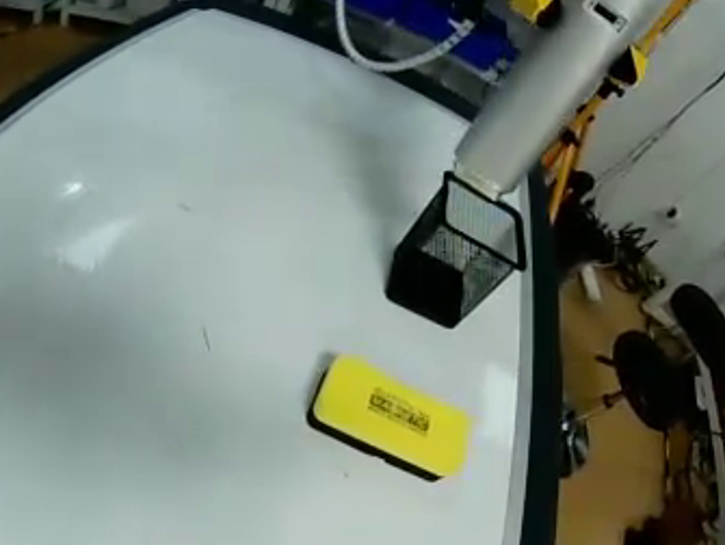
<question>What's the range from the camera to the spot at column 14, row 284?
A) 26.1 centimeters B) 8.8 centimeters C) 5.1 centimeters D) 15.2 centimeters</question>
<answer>A</answer>
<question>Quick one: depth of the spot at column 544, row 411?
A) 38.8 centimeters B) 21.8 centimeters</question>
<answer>A</answer>
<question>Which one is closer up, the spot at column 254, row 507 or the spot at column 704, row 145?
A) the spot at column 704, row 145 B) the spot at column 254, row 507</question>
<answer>B</answer>
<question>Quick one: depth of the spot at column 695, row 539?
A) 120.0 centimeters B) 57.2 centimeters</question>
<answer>A</answer>
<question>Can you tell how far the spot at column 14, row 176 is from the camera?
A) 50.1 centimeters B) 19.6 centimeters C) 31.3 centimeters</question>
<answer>C</answer>
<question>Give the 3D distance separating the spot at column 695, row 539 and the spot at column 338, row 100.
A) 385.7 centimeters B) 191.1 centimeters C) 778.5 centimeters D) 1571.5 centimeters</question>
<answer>B</answer>
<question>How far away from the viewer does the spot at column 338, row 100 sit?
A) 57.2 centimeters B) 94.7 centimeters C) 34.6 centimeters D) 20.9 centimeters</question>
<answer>A</answer>
